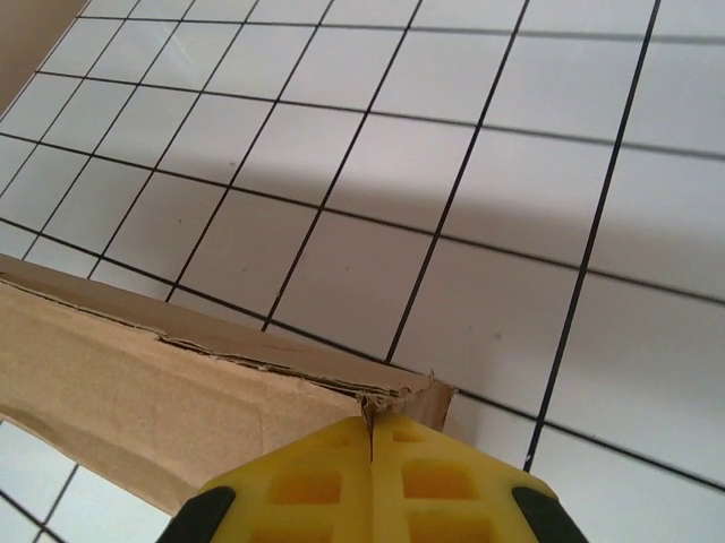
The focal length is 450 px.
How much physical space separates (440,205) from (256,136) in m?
0.20

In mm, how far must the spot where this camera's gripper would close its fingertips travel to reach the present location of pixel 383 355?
211

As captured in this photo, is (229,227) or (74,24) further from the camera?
(74,24)

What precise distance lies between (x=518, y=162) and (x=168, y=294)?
30.1cm

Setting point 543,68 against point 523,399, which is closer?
point 523,399

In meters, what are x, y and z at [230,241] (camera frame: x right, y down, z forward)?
(-0.112, -0.030, 0.380)

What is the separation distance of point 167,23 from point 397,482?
63.8 cm

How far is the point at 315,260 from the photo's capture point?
348mm

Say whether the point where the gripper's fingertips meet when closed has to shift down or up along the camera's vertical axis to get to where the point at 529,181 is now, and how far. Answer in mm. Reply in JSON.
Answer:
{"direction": "up", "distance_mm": 103}

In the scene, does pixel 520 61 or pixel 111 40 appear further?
pixel 111 40

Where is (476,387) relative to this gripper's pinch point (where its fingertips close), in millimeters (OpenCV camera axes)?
(69, 35, 184)

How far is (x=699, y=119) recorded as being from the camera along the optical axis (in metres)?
0.30

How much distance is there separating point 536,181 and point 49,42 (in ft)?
2.24

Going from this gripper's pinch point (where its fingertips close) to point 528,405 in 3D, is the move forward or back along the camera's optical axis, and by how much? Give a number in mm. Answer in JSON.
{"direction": "forward", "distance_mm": 172}

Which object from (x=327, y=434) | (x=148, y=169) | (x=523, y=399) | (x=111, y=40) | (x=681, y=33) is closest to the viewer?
(x=327, y=434)

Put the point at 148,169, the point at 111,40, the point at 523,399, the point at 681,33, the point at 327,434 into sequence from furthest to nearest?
1. the point at 111,40
2. the point at 148,169
3. the point at 681,33
4. the point at 523,399
5. the point at 327,434

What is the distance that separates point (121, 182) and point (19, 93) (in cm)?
28.4

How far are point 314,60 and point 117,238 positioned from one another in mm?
257

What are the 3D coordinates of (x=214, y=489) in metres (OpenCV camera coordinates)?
(-0.021, 0.031, 0.064)

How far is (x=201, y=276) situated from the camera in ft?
1.23

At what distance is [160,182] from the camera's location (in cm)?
43.5

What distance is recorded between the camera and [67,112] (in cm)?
53.3

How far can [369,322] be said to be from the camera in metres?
0.32

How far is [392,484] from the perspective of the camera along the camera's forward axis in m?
0.06

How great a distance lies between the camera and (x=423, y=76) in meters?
0.39

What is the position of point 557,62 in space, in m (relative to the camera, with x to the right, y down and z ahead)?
(0.156, -0.170, 0.353)

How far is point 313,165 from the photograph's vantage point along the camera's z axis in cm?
38.6
